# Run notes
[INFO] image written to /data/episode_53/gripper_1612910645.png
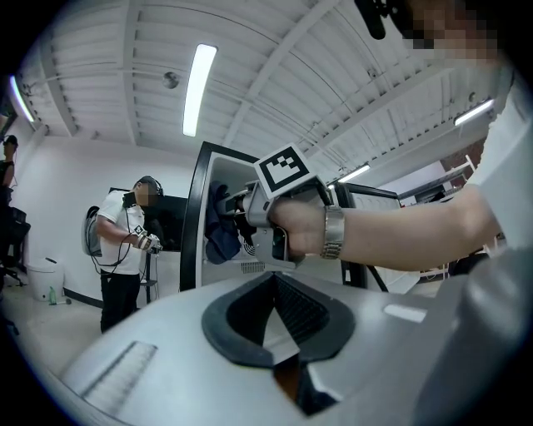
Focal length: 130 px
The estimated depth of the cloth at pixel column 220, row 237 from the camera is 20.0 cm.
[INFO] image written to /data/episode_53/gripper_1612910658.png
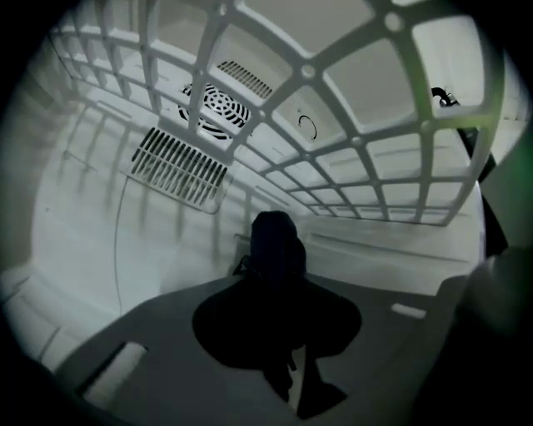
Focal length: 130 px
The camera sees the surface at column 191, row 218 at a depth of 10.6 cm.
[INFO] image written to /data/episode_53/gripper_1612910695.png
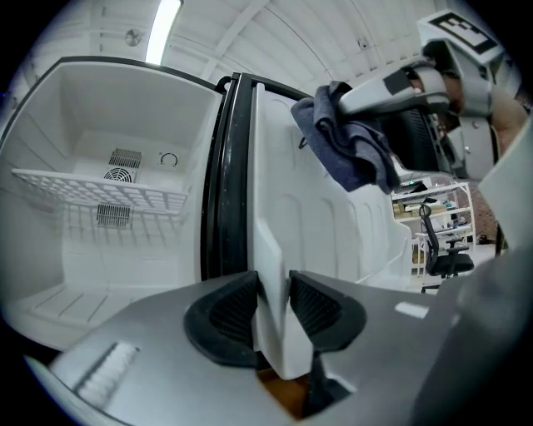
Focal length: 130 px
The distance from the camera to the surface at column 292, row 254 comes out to 13.8 cm.
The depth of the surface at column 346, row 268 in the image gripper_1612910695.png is 15.7 cm.
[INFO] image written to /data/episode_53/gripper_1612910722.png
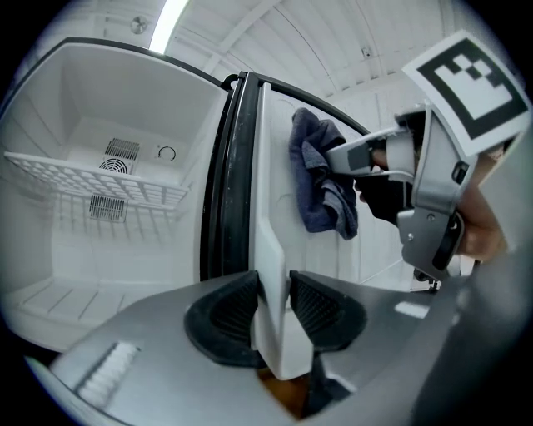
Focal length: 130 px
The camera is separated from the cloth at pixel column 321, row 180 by 12.6 cm.
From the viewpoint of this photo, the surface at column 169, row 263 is 24.2 cm away.
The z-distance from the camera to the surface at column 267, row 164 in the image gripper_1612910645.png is 16.3 cm.
